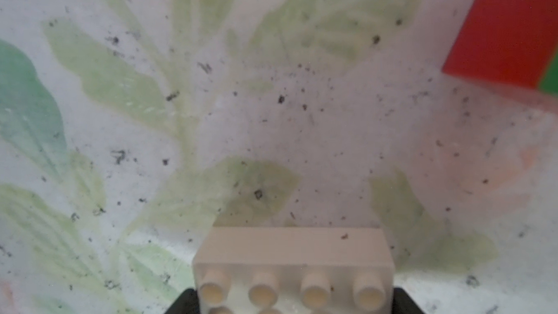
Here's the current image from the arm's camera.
The gap between the jaw tips and the white eight-stud lego brick at (293, 295) is about 9 mm.
